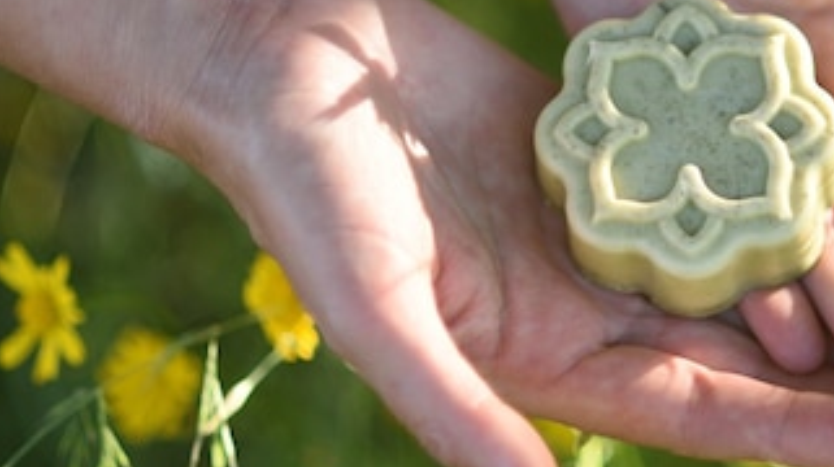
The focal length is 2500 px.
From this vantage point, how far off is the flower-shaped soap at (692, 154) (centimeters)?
Roughly 55 cm.
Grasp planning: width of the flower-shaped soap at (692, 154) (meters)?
Roughly 0.06 m.
